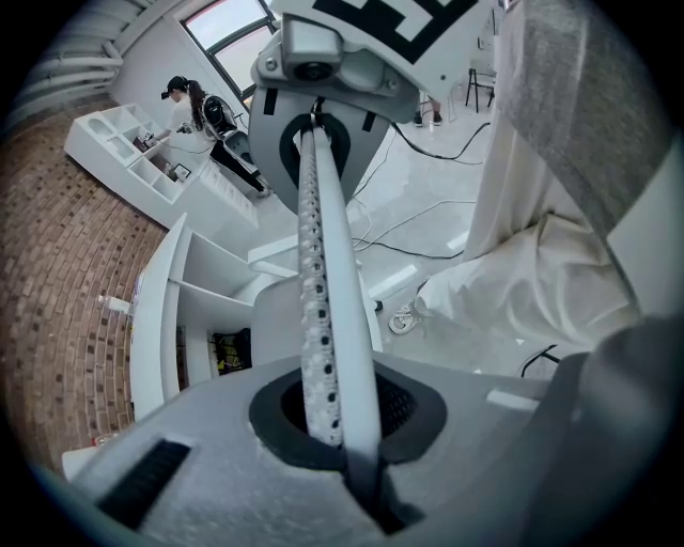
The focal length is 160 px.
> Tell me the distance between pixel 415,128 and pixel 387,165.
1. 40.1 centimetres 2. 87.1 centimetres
2
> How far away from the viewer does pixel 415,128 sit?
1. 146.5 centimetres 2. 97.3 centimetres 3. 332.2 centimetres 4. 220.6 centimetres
1
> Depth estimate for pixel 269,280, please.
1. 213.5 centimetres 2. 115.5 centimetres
2
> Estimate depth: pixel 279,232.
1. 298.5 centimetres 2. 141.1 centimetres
2
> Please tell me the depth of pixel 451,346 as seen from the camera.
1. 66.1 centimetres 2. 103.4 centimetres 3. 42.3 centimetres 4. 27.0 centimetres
1
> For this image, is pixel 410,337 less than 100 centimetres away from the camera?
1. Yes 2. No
1
